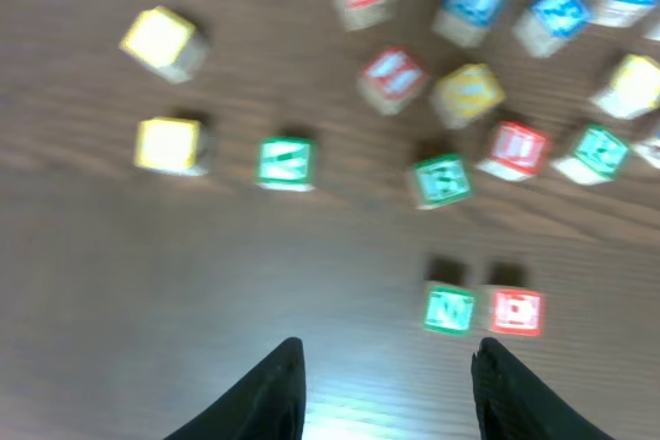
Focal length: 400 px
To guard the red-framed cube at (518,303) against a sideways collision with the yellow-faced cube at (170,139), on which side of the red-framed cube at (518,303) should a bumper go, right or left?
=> Left.
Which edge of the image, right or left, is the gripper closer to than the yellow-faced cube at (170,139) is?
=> Right.
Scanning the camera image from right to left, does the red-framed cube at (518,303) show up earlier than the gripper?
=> Yes.
